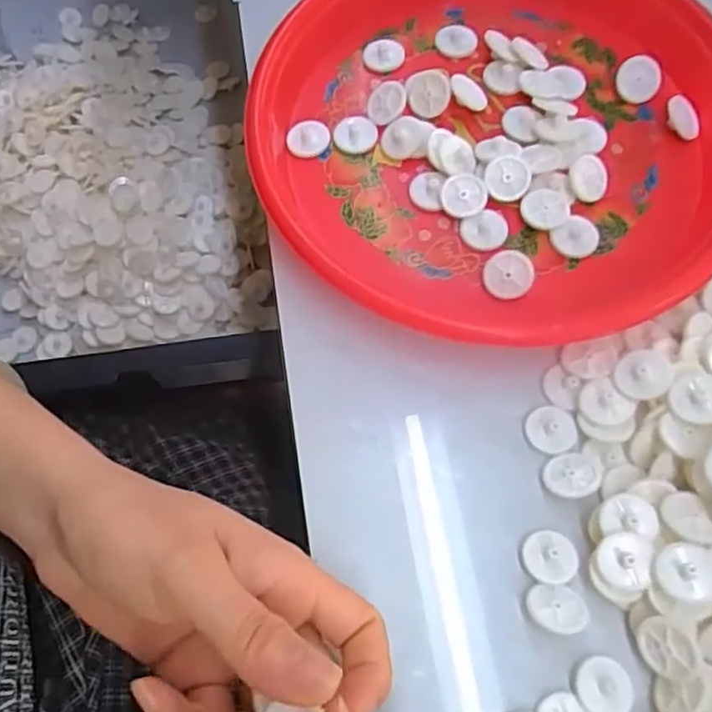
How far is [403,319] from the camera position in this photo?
10.55 inches

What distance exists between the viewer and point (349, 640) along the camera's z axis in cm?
21.8

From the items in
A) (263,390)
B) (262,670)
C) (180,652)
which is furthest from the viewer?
(263,390)

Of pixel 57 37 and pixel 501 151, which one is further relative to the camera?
pixel 57 37

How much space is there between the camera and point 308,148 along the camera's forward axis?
0.33 m

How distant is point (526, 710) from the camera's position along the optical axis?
236 mm

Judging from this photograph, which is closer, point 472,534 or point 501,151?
point 472,534

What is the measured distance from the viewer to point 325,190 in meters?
0.32

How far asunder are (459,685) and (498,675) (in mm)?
15

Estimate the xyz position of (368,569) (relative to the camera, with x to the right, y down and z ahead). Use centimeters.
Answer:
(0.5, 8.7, 25.9)

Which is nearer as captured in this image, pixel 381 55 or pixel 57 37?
pixel 381 55

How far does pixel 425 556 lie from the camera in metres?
0.26

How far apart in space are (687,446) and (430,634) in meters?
0.12

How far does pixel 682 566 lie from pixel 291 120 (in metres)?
0.27

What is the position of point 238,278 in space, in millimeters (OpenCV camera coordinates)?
(-97, -62, 515)

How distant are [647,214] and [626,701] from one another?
8.38 inches

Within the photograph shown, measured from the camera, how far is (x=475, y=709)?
23.9 centimetres

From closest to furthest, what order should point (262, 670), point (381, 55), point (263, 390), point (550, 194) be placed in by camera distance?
point (262, 670) → point (550, 194) → point (381, 55) → point (263, 390)

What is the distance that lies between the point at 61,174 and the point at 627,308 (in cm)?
46.1

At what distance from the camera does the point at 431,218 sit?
1.030ft

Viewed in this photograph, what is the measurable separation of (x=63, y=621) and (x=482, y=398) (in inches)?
8.30

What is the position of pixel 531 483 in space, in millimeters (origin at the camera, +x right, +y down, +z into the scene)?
(73, 54, 270)

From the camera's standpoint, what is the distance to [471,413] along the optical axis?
0.28 m
